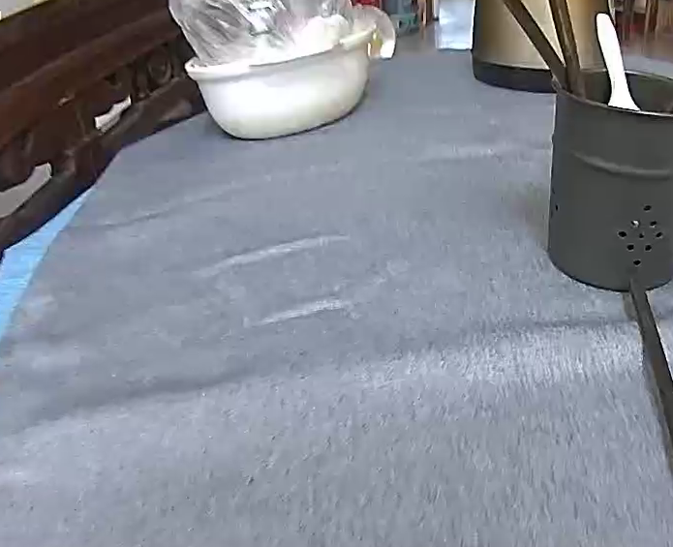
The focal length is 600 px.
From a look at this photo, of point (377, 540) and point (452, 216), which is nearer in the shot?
point (377, 540)

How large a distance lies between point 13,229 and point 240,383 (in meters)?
0.36

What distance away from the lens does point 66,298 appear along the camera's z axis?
1.256 feet

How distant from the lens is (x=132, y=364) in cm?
30.6

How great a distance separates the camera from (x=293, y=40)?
0.50 meters

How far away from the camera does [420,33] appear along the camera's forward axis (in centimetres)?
389.9

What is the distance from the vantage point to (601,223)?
10.62 inches

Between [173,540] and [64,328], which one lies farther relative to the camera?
[64,328]

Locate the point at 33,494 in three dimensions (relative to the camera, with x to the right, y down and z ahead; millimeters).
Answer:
(-149, 90, 244)

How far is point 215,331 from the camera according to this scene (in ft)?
1.03

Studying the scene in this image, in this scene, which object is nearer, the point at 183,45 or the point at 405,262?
the point at 405,262

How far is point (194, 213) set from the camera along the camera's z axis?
17.51 inches

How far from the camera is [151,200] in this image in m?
0.49

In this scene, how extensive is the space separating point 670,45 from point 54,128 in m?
4.12

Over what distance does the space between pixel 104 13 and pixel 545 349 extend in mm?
626

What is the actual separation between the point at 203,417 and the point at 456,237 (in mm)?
179

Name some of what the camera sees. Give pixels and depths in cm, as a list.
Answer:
- plastic bag [258, 8]: 49.0 cm
- holder [627, 189]: 25.3 cm
- white bowl [279, 81]: 51.5 cm
- white spoon [615, 57]: 29.2 cm
- grey cloth [287, 411]: 25.3 cm

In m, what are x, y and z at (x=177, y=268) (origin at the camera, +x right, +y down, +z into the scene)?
(-0.103, -0.007, 0.380)
